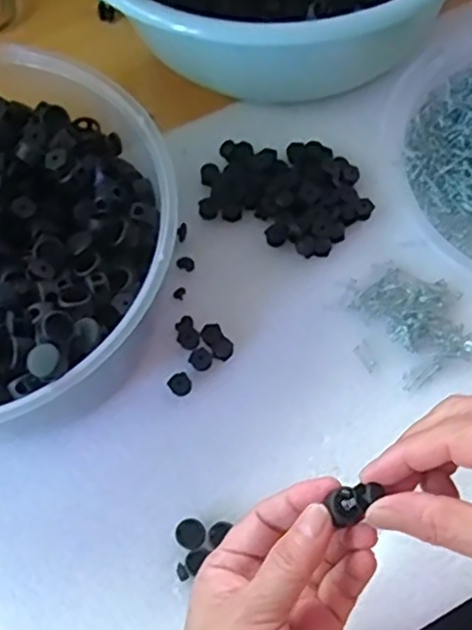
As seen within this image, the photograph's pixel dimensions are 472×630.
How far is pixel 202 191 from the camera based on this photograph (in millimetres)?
502

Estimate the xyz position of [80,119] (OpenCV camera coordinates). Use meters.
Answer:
(-0.096, -0.119, 0.460)

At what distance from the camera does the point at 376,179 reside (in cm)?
49.2

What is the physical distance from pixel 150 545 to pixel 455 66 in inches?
16.72

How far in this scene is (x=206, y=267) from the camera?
0.477 m

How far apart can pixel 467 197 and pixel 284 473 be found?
0.769ft

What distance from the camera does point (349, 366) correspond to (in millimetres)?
434

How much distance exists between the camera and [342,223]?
0.475m

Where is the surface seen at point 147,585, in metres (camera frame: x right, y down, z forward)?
(-0.053, 0.164, 0.383)

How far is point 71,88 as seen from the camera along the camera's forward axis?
44.6cm

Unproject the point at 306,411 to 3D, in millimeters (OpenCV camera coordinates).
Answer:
(47, 65, 424)

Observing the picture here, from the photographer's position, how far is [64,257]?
0.397 m

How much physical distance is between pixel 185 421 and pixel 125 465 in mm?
47

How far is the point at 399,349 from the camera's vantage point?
433 mm

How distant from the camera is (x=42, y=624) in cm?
37.8

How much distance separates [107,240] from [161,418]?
0.114m
